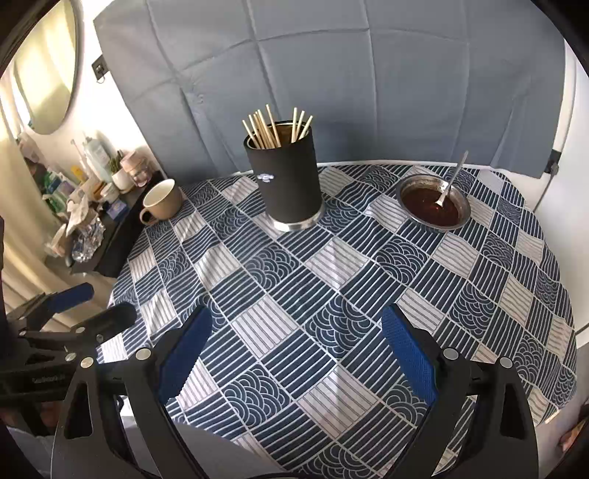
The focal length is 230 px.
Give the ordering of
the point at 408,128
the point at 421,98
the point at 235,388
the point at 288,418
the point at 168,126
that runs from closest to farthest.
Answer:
1. the point at 288,418
2. the point at 235,388
3. the point at 421,98
4. the point at 408,128
5. the point at 168,126

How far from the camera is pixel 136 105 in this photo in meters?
0.392

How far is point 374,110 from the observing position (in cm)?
37.2

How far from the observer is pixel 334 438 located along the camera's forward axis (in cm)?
19.8

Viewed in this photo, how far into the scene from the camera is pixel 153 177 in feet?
1.800

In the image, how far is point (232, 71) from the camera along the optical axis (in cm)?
33.8

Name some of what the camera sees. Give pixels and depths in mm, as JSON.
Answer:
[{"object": "black utensil holder", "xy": [286, 181], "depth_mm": 329}, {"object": "metal spoon", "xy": [451, 181], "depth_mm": 344}, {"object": "blue-and-white patterned cloth", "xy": [350, 276], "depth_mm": 329}, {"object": "dark side shelf", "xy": [114, 248], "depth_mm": 418}, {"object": "beige mug", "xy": [162, 201], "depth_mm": 459}]

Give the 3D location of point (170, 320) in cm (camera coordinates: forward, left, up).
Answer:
(33.6, 21.3, -13.1)

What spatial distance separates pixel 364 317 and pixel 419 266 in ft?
0.395

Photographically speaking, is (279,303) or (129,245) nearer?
(279,303)

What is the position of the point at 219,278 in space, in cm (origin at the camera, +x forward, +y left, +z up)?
(37.3, 12.8, -5.7)

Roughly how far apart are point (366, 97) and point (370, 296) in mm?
362

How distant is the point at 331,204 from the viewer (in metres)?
0.428

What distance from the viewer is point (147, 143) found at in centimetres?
49.3

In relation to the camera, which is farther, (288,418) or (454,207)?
(454,207)

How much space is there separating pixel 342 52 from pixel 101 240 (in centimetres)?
66.7

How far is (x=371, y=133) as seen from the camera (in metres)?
0.416
